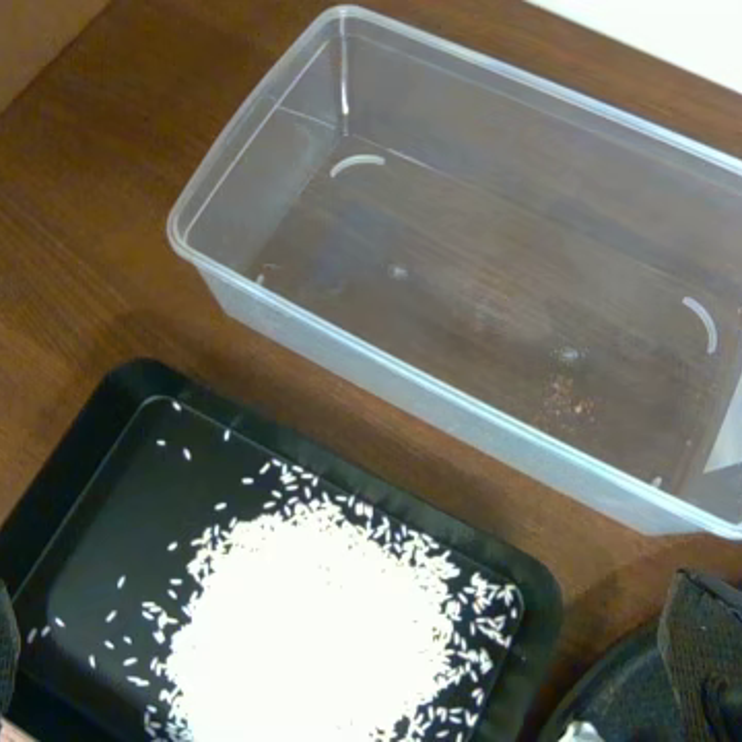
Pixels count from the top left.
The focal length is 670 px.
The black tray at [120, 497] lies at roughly 38.7 cm from the camera.
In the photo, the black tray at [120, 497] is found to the left of the gripper.
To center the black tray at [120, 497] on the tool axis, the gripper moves 12.9 cm to the left and 16.3 cm down.
